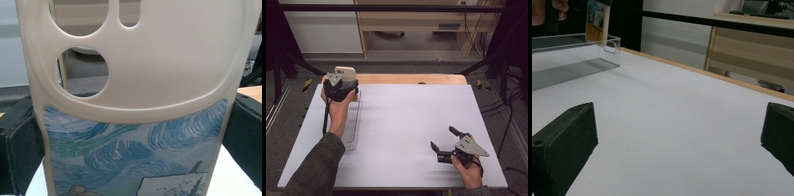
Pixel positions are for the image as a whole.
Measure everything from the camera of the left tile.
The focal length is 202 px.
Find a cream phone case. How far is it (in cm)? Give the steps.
Location: (139, 92)
Edges: (31, 88), (237, 88)
Size in the image = 237 - 31 = 206 px
Real size ≈ 7.2 cm
Distance from the camera = focal length * real size / size in the image = 202 * 7.2 / 206 = 7.1 cm
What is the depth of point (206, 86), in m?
0.07
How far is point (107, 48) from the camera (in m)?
0.06
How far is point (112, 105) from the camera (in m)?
0.07
